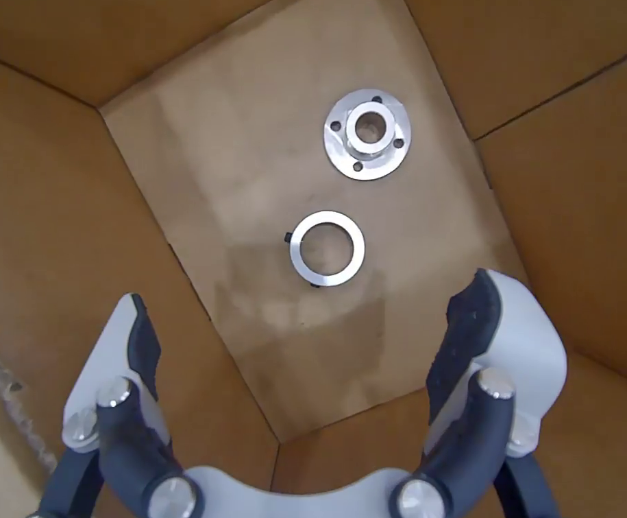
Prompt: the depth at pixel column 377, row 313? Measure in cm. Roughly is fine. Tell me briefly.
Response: About 23cm.

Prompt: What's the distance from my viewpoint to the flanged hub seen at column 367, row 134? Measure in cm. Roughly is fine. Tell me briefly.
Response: Estimated at 22cm.

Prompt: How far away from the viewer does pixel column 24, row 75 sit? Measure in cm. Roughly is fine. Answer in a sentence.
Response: Pixel column 24, row 75 sits about 17cm away.

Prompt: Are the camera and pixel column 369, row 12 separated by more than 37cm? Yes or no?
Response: no

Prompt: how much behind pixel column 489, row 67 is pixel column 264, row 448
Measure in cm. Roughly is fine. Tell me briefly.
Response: 6cm more distance.

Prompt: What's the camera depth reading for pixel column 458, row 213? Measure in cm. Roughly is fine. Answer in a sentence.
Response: Pixel column 458, row 213 sits about 22cm away.

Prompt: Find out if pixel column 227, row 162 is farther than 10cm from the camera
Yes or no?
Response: yes

